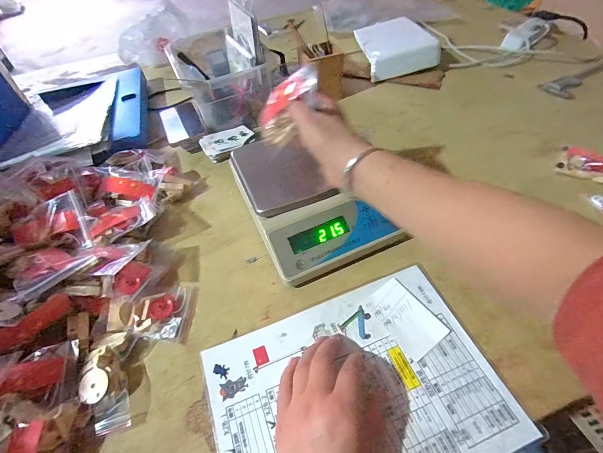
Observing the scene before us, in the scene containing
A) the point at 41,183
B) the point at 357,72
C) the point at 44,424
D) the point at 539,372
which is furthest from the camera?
the point at 357,72

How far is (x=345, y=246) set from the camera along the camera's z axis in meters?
0.43

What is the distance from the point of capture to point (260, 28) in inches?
39.08

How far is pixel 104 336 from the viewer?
1.270ft

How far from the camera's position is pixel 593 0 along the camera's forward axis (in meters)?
1.35

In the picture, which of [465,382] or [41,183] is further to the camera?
[41,183]

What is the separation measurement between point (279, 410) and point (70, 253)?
335mm

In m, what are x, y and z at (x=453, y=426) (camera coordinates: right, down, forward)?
(0.152, 0.199, 0.317)

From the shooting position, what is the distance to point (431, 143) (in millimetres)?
599

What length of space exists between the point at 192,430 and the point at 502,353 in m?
0.35

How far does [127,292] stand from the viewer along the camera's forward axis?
0.40m

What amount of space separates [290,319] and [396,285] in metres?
0.14

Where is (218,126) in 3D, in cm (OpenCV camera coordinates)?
(-16.8, -20.2, 64.2)

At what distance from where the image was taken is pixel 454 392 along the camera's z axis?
335 mm

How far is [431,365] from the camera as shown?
0.35 m

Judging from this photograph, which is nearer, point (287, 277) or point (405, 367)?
point (405, 367)

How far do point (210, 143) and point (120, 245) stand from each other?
0.26 meters

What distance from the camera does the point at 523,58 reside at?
78.3 cm

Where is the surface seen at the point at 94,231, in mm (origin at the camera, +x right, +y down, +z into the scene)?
(-285, 7, 438)

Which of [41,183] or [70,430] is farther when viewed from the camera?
[41,183]

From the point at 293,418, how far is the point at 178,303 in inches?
8.28

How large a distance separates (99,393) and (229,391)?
0.14 meters

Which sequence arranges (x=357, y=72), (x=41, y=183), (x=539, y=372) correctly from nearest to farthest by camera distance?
(x=539, y=372) → (x=41, y=183) → (x=357, y=72)
